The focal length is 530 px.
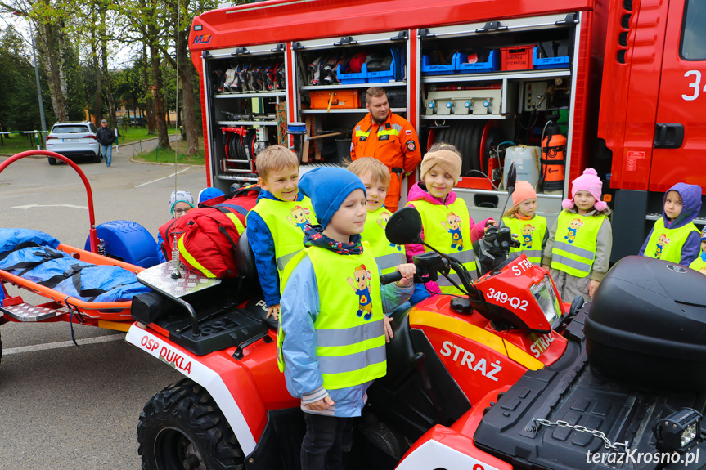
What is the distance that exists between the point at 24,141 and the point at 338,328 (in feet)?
112

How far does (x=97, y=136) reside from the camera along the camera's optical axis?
19.4 m

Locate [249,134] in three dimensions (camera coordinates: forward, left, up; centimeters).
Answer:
(729, 141, 138)

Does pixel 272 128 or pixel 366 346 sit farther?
pixel 272 128

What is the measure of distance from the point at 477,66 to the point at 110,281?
3798mm

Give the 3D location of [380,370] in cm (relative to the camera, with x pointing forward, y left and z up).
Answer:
(201, -10, -51)

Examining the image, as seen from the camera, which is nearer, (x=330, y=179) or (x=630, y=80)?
(x=330, y=179)

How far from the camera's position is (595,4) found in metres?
4.50

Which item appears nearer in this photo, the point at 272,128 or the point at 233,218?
the point at 233,218

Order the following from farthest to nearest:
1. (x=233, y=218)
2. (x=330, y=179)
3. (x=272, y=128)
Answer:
(x=272, y=128) > (x=233, y=218) > (x=330, y=179)

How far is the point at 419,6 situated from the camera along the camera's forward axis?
203 inches

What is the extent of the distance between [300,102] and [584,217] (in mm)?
3749

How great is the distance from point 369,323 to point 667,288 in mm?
980

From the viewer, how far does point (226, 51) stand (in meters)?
6.73

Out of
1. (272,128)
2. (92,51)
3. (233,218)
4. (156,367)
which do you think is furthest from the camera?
(92,51)

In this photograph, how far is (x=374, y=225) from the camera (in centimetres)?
279

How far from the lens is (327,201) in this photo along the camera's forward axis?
189 cm

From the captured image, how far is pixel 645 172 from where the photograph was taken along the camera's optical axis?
420 cm

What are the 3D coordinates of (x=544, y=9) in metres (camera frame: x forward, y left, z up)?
(4.48, -1.61, 1.90)

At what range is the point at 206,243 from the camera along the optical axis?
8.42ft

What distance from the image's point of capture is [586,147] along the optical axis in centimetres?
479

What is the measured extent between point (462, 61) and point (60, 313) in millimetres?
4168

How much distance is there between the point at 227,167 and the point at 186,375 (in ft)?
18.4
